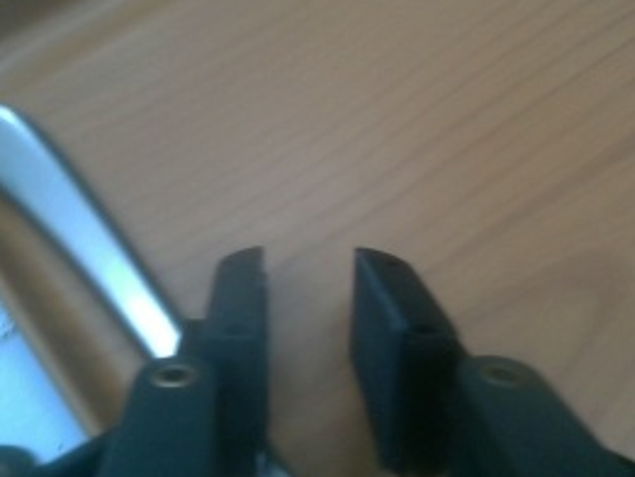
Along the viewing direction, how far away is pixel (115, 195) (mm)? About 121 mm.
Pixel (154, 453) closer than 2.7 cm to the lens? Nope.
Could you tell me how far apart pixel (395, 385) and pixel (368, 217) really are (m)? About 0.058 m.
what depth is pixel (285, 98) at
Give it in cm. About 13.7 cm.
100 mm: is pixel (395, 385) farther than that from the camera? Nope.
